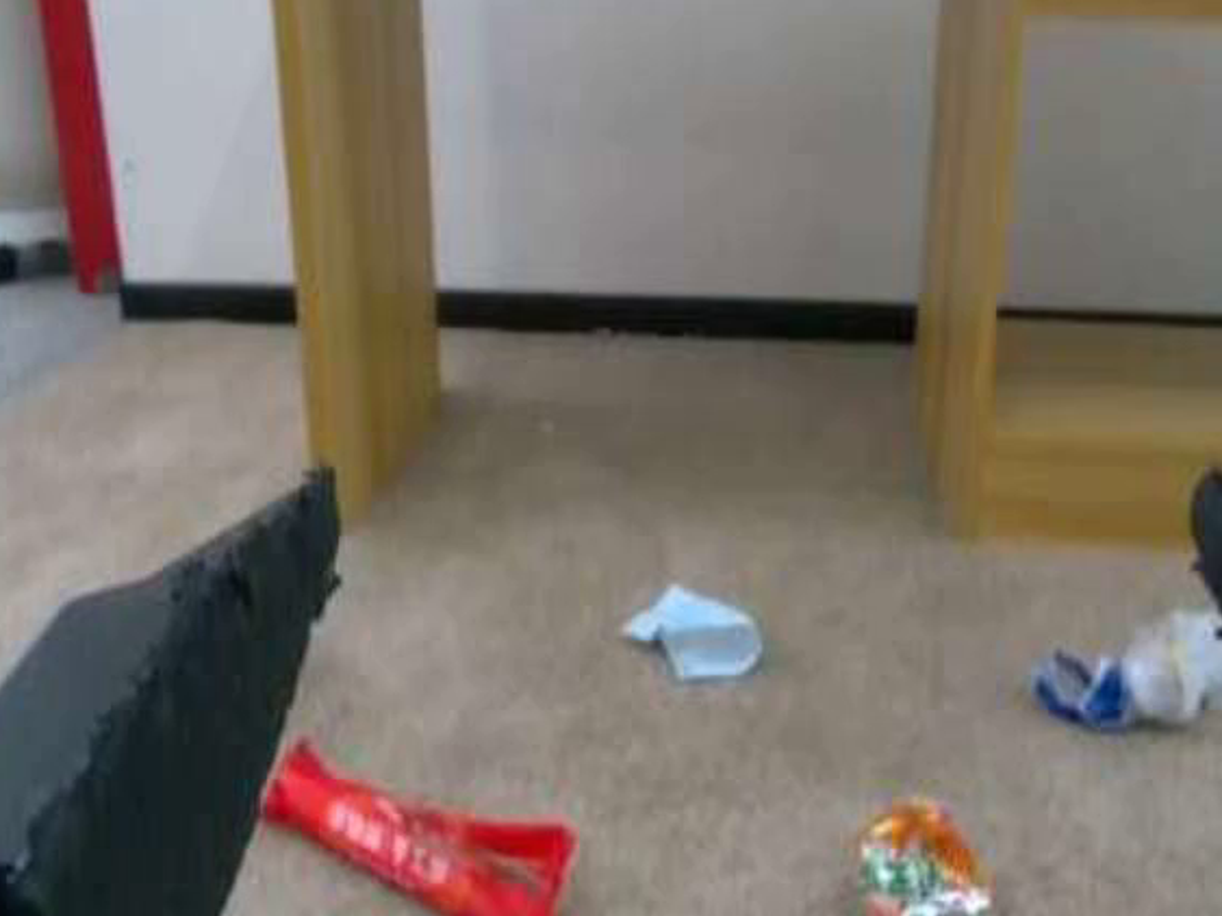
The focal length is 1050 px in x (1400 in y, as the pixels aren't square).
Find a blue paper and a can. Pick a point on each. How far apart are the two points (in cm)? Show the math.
Blue paper: at (708, 641), depth ≈ 86.5 cm
Can: at (934, 912), depth ≈ 58.7 cm
Difference across the image ≈ 15.1 cm
Depth difference = 86.5 − 58.7 = 27.8 cm
Total distance = √(difference across the image² + depth difference²) = √(15.1² + 27.8²) = 31.6 cm
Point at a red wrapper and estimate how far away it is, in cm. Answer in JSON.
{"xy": [491, 873], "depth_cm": 63.7}
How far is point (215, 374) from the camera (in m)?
1.457
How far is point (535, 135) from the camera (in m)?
1.579
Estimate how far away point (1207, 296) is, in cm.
157.1
